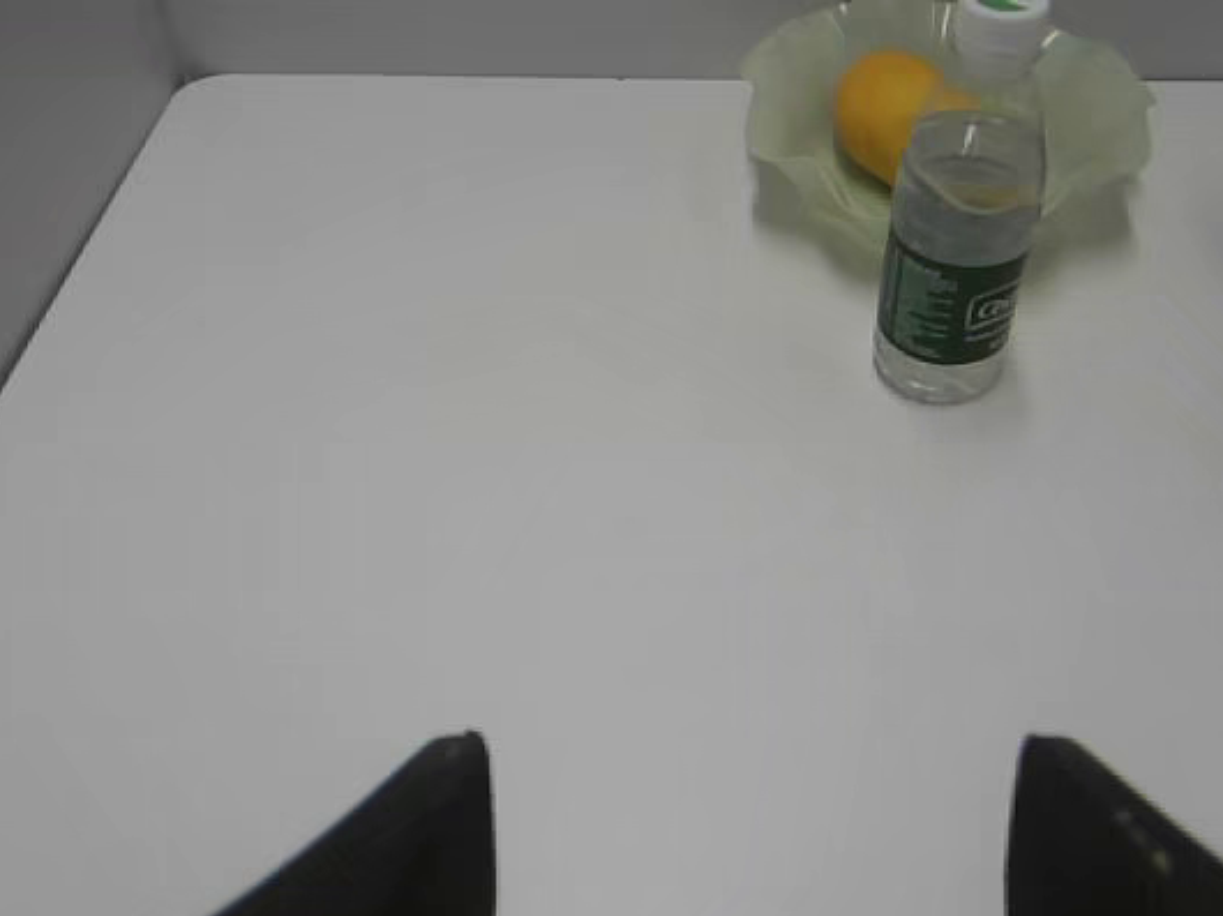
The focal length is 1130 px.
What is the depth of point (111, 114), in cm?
60.7
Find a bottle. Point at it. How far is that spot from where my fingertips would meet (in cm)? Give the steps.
Where the fingertips would meet: at (743, 814), depth ≈ 12.0 cm
Bottle: at (970, 178), depth ≈ 43.2 cm
Ahead = object depth − fingertip depth = 43.2 − 12.0 = 31.2 cm
Right of the fingertips ≈ 9.2 cm
Down from the fingertips ≈ -15.9 cm
Total distance = √(ahead² + right² + down²) = √(31.2² + 9.2² + (-15.9)²) = 36.2 cm
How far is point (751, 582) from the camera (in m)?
0.44
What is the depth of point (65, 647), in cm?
41.6
